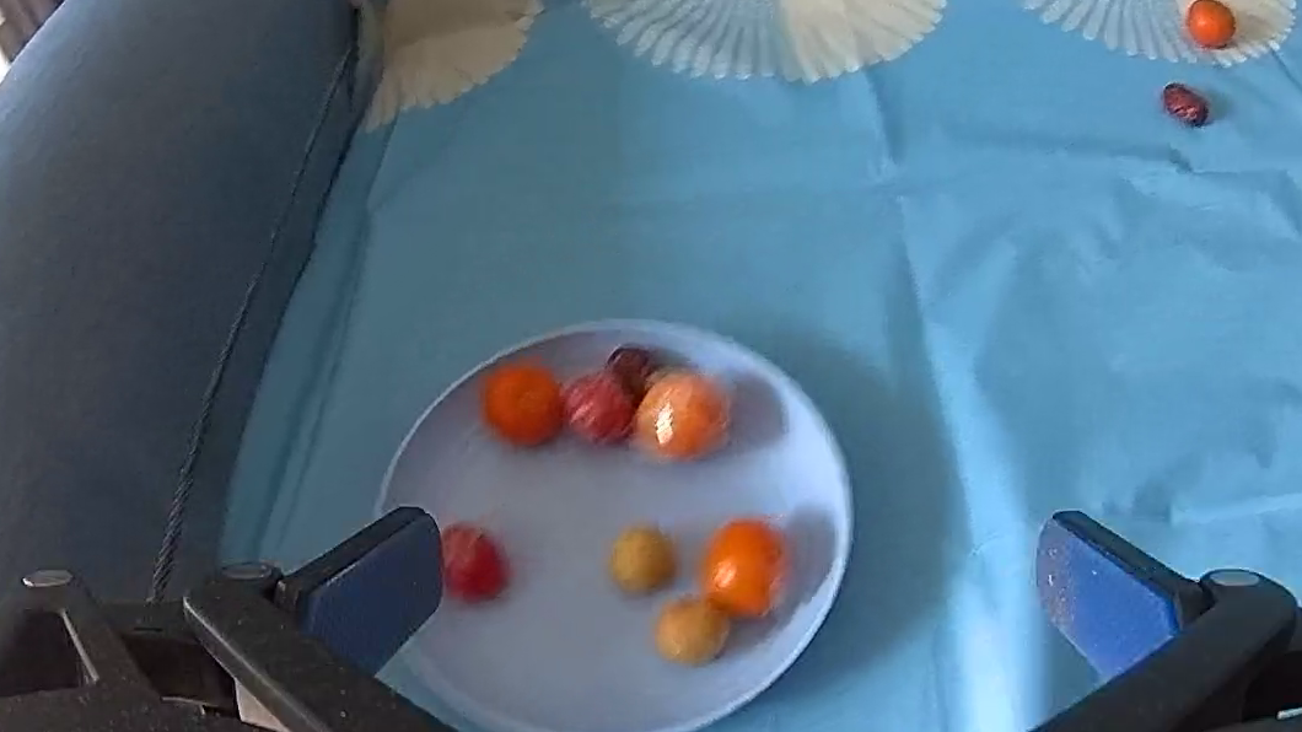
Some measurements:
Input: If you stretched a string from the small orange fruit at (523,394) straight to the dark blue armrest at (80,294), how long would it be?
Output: 20.7 centimeters
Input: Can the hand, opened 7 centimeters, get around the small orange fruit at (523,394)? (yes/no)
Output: Yes
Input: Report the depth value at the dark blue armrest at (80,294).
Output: 31.5 centimeters
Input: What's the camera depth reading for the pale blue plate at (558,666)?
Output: 33.6 centimeters
